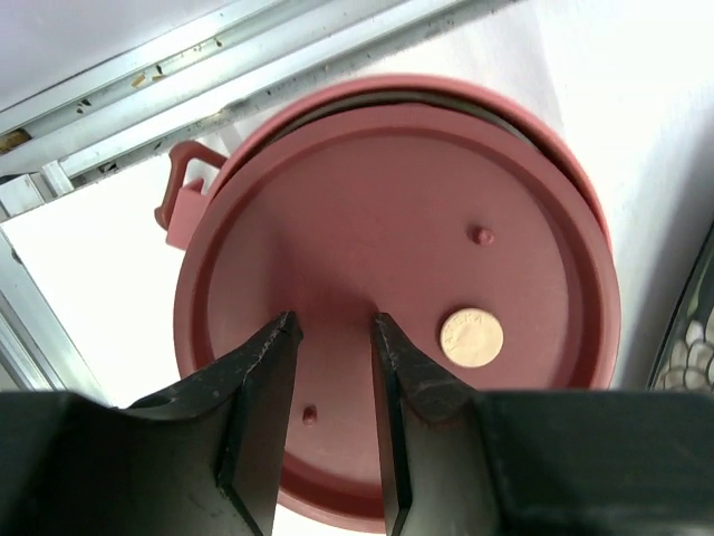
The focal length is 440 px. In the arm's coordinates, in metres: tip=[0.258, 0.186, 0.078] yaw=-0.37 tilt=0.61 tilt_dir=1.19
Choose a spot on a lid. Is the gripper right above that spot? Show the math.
Lid: at (415, 212)
Spot straight below the gripper: (332, 321)
Offset right in the picture ~ 0.026 m
Offset up in the picture ~ 0.037 m
Picture right, in the arm's axes = (cos(yaw), sin(yaw)) = (cos(-0.37), sin(-0.37)) = (0.932, -0.362)
Picture up, in the arm's axes = (-sin(yaw), cos(yaw)) = (0.362, 0.932)
Move = offset right * picture right + offset up * picture up = 0.026 * (0.932, -0.362) + 0.037 * (0.362, 0.932) = (0.038, 0.025) m
Goal = tip + move = (0.258, 0.186) + (0.038, 0.025) = (0.296, 0.211) m
Length of the move = sqrt(0.038**2 + 0.025**2) = 0.045 m
Lined up (within 0.02 m)? 0.045 >= 0.02, so no
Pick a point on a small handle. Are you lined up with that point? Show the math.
Small handle: at (186, 151)
Spot straight below the gripper: (332, 321)
Offset right in the picture ~ -0.057 m
Offset up in the picture ~ 0.056 m
Picture right, in the arm's axes = (cos(yaw), sin(yaw)) = (cos(-0.37), sin(-0.37)) = (0.932, -0.362)
Picture up, in the arm's axes = (-sin(yaw), cos(yaw)) = (0.362, 0.932)
Move = offset right * picture right + offset up * picture up = -0.057 * (0.932, -0.362) + 0.056 * (0.362, 0.932) = (-0.033, 0.073) m
Goal = tip + move = (0.258, 0.186) + (-0.033, 0.073) = (0.225, 0.259) m
Length of the move = sqrt((-0.033)**2 + 0.073**2) = 0.080 m
Lined up (within 0.02 m)? 0.080 >= 0.02, so no
